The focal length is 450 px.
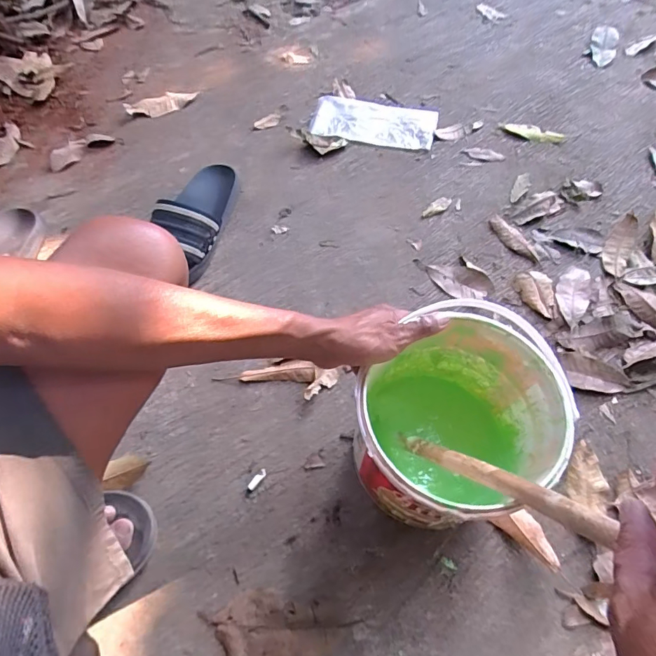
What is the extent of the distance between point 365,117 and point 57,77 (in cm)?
67.5

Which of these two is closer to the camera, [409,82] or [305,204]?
[305,204]

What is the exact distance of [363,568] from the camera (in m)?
0.497

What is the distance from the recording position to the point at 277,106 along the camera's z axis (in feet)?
2.969

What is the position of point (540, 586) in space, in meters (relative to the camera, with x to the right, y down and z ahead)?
(0.232, 0.282, 0.486)

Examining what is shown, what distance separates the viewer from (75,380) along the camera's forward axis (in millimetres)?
302

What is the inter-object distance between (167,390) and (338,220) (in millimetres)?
386

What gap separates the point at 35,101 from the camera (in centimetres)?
94.2

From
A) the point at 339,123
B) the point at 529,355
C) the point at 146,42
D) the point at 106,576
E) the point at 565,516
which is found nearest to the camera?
the point at 565,516

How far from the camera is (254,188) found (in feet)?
2.616

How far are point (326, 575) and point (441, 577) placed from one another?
0.417 ft

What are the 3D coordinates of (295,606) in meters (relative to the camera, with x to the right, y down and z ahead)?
(-0.035, 0.296, 0.474)

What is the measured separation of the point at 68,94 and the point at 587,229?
105.5cm

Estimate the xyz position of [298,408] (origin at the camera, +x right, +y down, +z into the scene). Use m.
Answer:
(-0.039, 0.105, 0.586)

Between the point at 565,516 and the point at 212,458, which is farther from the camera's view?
the point at 212,458

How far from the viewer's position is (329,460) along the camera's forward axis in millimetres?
552

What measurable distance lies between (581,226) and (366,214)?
0.361 m

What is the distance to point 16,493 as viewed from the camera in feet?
0.985

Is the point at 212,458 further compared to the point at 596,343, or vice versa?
the point at 596,343

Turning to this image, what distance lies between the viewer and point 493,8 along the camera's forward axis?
1.135 metres

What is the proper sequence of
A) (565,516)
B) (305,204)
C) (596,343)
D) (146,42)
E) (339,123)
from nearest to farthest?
1. (565,516)
2. (596,343)
3. (305,204)
4. (339,123)
5. (146,42)

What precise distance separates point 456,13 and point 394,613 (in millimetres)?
1296

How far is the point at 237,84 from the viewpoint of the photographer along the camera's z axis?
94.9 centimetres
